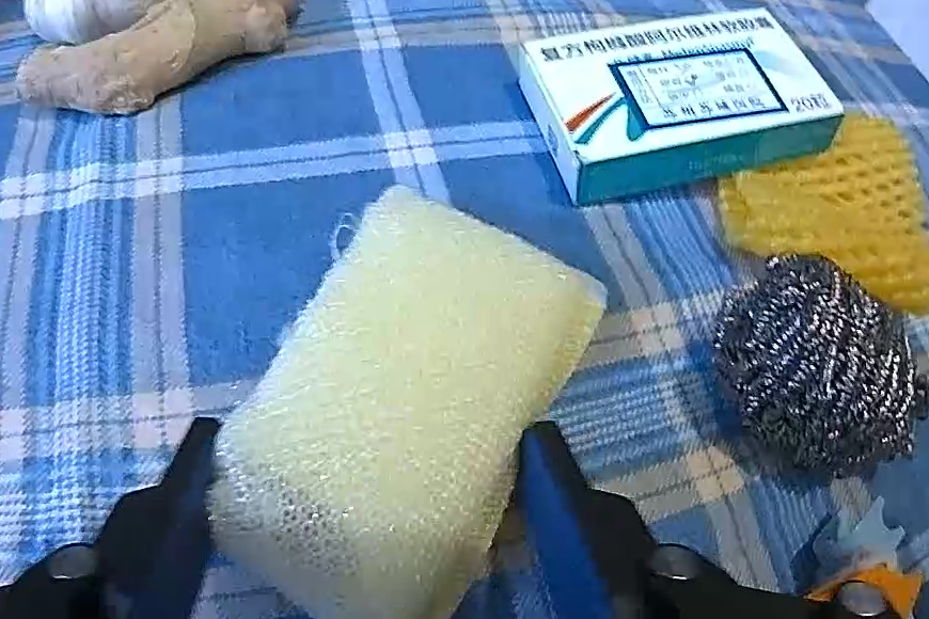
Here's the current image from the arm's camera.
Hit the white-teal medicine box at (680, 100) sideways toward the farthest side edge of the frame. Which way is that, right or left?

Left.

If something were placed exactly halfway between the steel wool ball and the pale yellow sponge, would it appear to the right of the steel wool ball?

No.

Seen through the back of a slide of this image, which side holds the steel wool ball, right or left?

Left.

